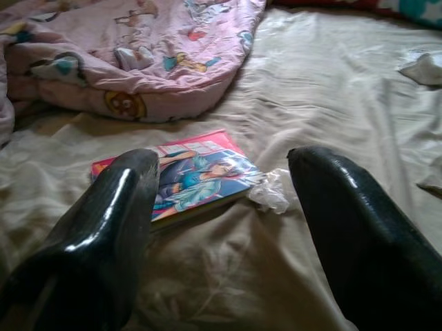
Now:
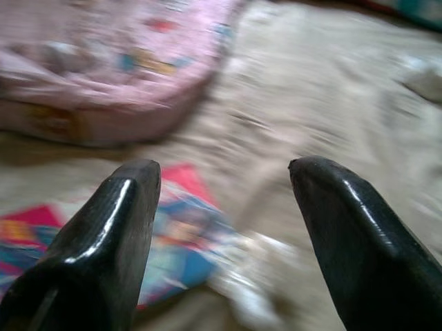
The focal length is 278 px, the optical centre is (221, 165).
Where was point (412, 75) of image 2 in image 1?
[409, 65]
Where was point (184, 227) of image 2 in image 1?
[221, 168]
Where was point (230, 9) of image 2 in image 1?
[250, 19]
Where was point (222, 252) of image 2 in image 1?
[250, 180]
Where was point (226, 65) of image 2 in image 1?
[248, 63]
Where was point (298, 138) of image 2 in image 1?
[309, 114]
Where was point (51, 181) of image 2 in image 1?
[121, 143]
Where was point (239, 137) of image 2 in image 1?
[261, 114]
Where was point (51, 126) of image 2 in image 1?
[119, 106]
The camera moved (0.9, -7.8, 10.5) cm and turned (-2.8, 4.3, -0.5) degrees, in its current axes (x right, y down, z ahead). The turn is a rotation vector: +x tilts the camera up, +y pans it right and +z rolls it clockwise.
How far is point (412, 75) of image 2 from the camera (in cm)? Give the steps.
Match in image 1: (409, 65)
Lens distortion: small
With the camera's turn undone = (409, 65) rotated by (2.8, -4.3, 0.5) degrees = (384, 56)
Disparity in x = 384 - 412 = -28 px
Pixels from centre = 384 - 221 = 163 px
Depth = (focal length * move right - pixels from centre * move ahead) / disparity = (278 * 0.9 - 163 * 10.5) / (-28) = (250.2 - 1711.5) / (-28) = -1461.3 / (-28) = 52.2 cm
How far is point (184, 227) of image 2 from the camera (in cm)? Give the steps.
Match in image 1: (221, 168)
Lens distortion: small
With the camera's turn undone = (221, 168) rotated by (2.8, -4.3, 0.5) degrees = (200, 154)
Disparity in y = 154 - 227 = -73 px
Pixels from centre = 154 - 165 = -11 px
Depth = (focal length * move down - pixels from centre * move ahead) / disparity = (278 * (-7.8) - (-11) * 10.5) / (-73) = (-2168.4 - (-115.5)) / (-73) = -2052.9 / (-73) = 28.1 cm
